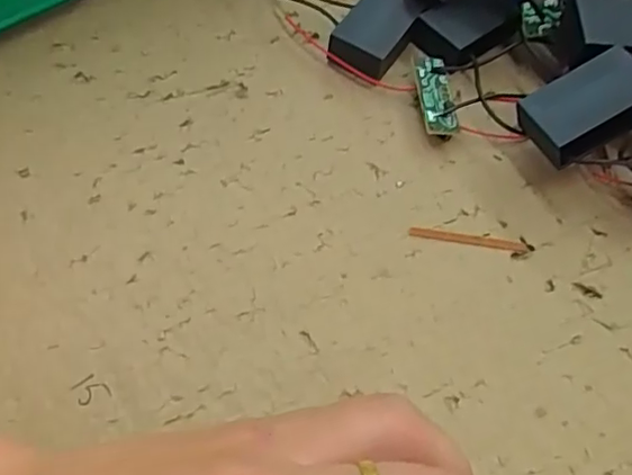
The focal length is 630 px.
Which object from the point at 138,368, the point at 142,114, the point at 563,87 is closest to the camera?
the point at 138,368

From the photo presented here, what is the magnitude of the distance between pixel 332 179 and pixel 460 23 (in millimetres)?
105

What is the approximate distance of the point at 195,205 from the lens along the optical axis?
26.1cm

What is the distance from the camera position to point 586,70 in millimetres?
257

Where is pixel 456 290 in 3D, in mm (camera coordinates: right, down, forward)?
(54, 21, 248)

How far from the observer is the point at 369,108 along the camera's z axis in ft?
0.957

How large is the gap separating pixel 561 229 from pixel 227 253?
13.9cm

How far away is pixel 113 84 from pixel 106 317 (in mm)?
117

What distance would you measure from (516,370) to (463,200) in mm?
75

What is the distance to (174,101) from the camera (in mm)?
289

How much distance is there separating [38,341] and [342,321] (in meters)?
0.111

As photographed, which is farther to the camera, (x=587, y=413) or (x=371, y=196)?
(x=371, y=196)

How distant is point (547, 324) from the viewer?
9.61 inches

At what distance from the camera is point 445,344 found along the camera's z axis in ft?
0.780

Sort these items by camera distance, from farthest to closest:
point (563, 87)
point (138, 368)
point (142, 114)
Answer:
point (142, 114) → point (563, 87) → point (138, 368)

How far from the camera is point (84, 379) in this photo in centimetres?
22.3

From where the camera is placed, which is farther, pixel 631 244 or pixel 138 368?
pixel 631 244

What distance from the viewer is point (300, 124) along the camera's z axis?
0.286 meters

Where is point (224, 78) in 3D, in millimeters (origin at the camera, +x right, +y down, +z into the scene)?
(-43, -75, 296)

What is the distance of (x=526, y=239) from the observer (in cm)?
26.1

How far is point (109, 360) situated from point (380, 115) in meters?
0.157

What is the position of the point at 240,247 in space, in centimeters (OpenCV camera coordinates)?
(-3.0, 0.4, 25.3)
